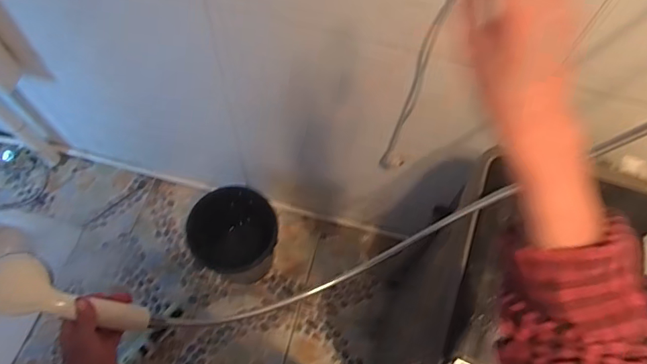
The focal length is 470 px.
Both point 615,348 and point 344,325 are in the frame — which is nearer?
point 615,348

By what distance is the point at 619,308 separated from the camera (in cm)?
31.7

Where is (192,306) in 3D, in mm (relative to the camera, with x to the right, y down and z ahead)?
(-394, 374, 1420)

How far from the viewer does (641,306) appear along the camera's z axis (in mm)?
318

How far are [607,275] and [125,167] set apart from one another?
155.5cm

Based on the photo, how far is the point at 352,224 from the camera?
4.977 feet

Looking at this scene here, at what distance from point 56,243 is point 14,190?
10.12 inches

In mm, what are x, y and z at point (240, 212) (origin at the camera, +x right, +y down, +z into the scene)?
(-253, 94, 1433)

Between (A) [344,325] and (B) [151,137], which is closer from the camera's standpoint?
(A) [344,325]

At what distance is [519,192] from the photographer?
0.326 meters

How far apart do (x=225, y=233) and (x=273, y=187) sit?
208 mm

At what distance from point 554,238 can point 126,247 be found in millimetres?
1441

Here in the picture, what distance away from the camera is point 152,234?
152.5 centimetres

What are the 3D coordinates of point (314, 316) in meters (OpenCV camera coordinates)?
(-0.029, 0.403, 1.426)

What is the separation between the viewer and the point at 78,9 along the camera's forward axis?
1.196 metres

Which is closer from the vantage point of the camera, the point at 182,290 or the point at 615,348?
the point at 615,348

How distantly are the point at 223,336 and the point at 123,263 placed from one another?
40.3 cm

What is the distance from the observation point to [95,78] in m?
1.339

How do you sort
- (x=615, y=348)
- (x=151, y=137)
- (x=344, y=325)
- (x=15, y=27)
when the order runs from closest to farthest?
(x=615, y=348) → (x=15, y=27) → (x=344, y=325) → (x=151, y=137)

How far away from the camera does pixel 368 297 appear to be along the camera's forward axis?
4.804 feet

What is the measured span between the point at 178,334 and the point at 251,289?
0.245 metres

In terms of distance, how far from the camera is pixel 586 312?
1.046ft

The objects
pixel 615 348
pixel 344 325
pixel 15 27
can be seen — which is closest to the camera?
pixel 615 348
